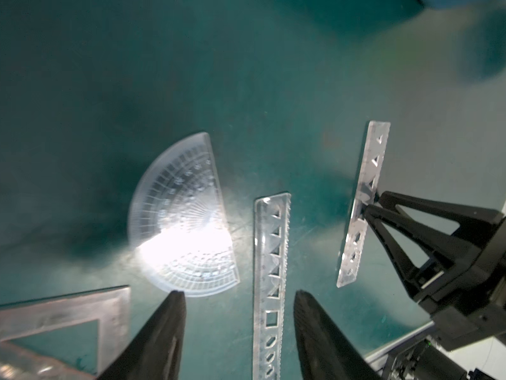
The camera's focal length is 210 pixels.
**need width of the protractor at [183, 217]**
5.5 centimeters

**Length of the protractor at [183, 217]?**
9.1 centimeters

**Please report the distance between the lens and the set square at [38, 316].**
10.3 centimeters

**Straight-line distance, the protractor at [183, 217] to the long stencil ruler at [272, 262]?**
8.3 centimeters

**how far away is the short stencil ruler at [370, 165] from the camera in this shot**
20.0 centimeters

